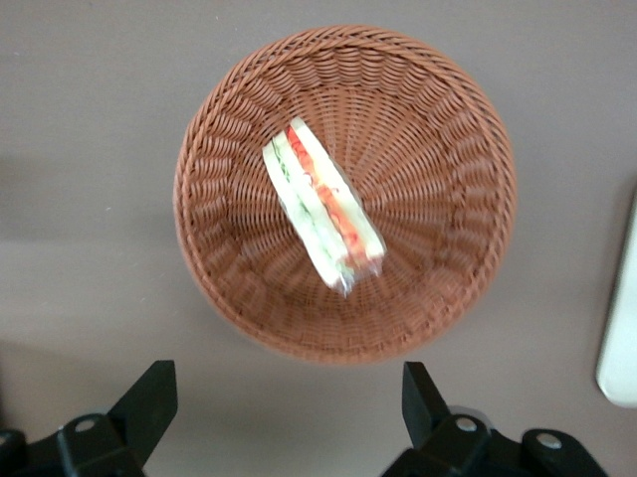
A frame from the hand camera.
How far apart are the fingertips and the basket at (x=448, y=249), in mm? Around 255 millimeters.
How far away along the pointing direction is the sandwich at (x=324, y=209) from the gripper fingertips, in mm? Around 141 millimeters.
The sandwich at (x=324, y=209), left or right of the fingertips, and how much, in mm? Right by 16 millimeters.
